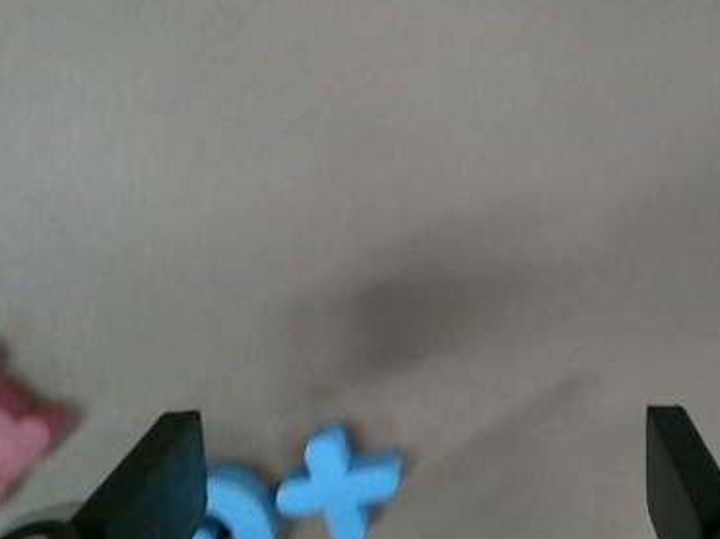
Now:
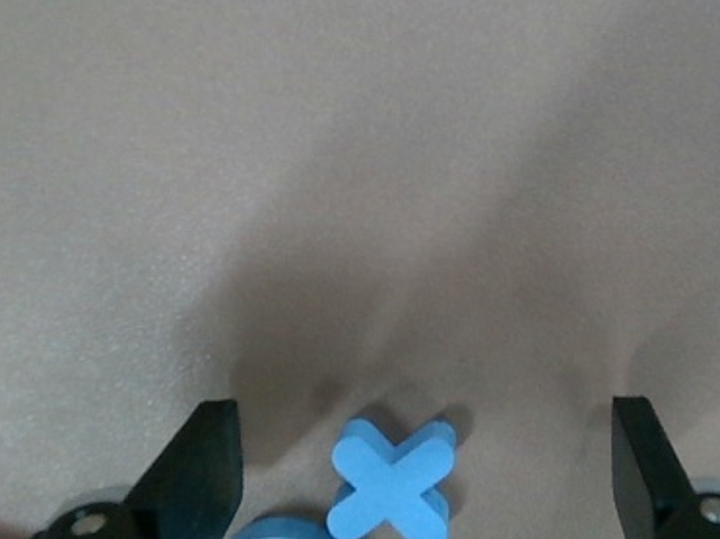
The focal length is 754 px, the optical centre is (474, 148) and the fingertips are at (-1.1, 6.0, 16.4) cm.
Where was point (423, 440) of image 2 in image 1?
[377, 462]
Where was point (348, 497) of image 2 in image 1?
[300, 482]
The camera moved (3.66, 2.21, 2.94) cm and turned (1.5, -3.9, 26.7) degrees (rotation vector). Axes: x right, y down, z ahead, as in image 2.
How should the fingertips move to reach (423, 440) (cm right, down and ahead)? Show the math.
Match in image 1: (377, 462)
Lens distortion: small
With the camera's turn undone = (377, 462) rotated by (-1.5, 3.9, -26.7) degrees = (584, 483)
Parallax in x = 584 - 423 = 161 px
Pixels from centre = 584 - 474 = 110 px
Depth = (focal length * move right - pixels from centre * move ahead) / parallax = (754 * 3.66 - 110 * 2.94) / 161 = (2759.64 - 323.4) / 161 = 2436.24 / 161 = 15.1 cm
Right of the camera = (x - centre x) * depth / focal length = (423 - 474) * 15.1 / 754 = -1.0 cm
Down from the camera = (y - centre y) * depth / focal length = (440 - 148) * 15.1 / 754 = 5.8 cm
From the fingertips = (right, down, depth) - fingertips = (-1.0, 5.8, 15.1) - (-1.1, 6.0, 16.4) = (0.1, -0.2, -1.3) cm
Between the fingers? yes
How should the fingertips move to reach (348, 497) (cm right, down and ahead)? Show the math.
Match in image 1: (300, 482)
Lens distortion: small
With the camera's turn undone = (300, 482) rotated by (-1.5, 3.9, -26.7) degrees = (523, 535)
Parallax in x = 523 - 348 = 175 px
Pixels from centre = 523 - 474 = 49 px
Depth = (focal length * move right - pixels from centre * move ahead) / parallax = (754 * 3.66 - 49 * 2.94) / 175 = (2759.64 - 144.06) / 175 = 2615.58 / 175 = 14.9 cm
Right of the camera = (x - centre x) * depth / focal length = (348 - 474) * 14.9 / 754 = -2.5 cm
Down from the camera = (y - centre y) * depth / focal length = (497 - 148) * 14.9 / 754 = 6.9 cm
From the fingertips = (right, down, depth) - fingertips = (-2.5, 6.9, 14.9) - (-1.1, 6.0, 16.4) = (-1.4, 0.9, -1.5) cm
Between the fingers? yes
